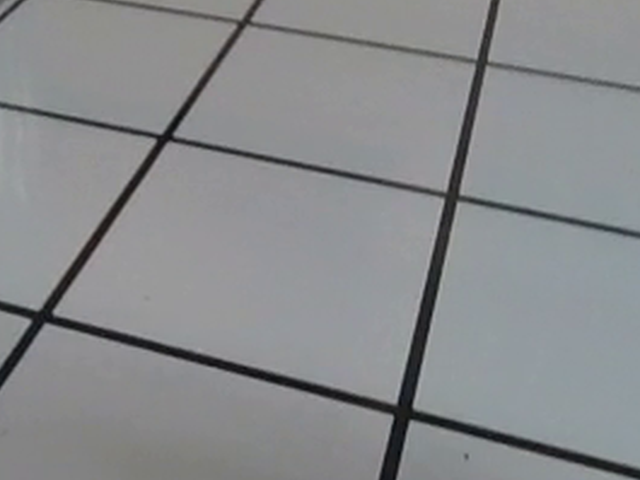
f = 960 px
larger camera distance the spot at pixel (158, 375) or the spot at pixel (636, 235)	the spot at pixel (636, 235)
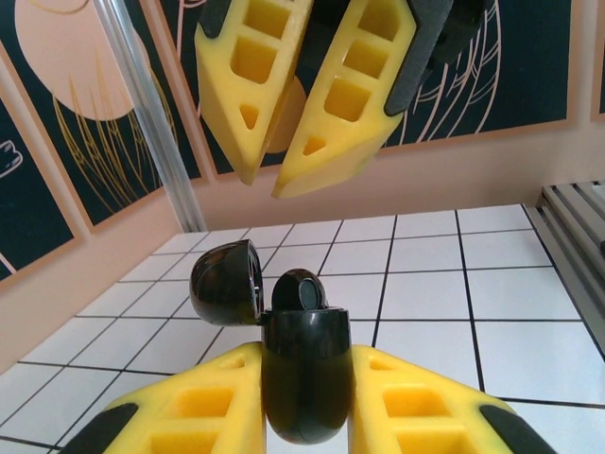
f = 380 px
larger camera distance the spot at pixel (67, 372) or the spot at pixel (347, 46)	the spot at pixel (67, 372)
